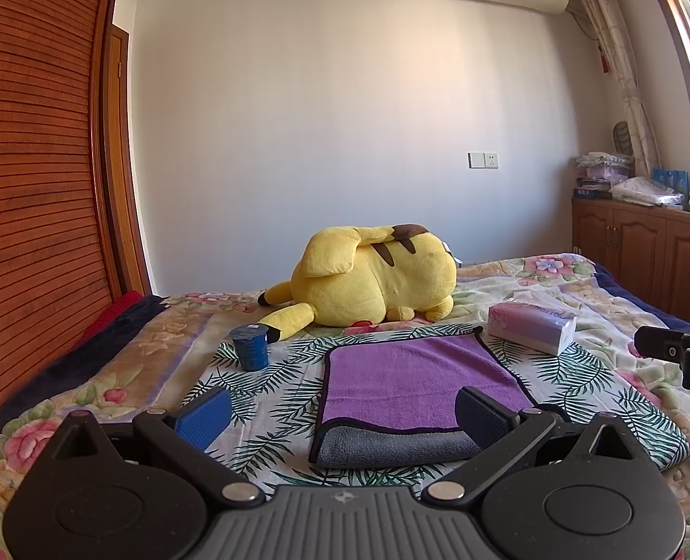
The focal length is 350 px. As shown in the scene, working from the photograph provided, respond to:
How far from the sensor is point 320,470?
0.329 meters

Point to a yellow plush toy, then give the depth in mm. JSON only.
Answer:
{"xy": [371, 280], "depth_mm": 769}

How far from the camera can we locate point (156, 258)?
1.814 metres

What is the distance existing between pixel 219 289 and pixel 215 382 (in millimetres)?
1434

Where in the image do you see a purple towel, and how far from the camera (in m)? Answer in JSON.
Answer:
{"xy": [413, 383], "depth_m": 0.481}

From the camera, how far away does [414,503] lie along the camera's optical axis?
54 mm

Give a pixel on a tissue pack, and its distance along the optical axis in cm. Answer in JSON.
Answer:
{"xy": [532, 326], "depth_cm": 53.5}

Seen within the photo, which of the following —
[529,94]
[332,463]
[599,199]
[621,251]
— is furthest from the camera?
[529,94]

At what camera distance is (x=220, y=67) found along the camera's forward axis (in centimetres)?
154.7

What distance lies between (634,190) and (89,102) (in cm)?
213.6

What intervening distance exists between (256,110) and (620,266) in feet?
6.587

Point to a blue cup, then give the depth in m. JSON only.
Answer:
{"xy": [250, 348], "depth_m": 0.555}

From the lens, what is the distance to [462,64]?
1.554 m

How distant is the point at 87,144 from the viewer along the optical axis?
2.293 feet

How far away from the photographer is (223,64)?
5.062ft

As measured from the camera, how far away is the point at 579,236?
168.5cm

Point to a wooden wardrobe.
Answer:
(29, 196)

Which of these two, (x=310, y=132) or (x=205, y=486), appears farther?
(x=310, y=132)

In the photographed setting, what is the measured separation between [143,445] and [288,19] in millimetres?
2051

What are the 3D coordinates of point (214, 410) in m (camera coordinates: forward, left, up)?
(0.117, 0.049, -0.048)

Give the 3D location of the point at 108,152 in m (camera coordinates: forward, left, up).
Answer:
(0.767, 0.660, 0.376)

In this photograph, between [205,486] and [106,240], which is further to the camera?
[106,240]
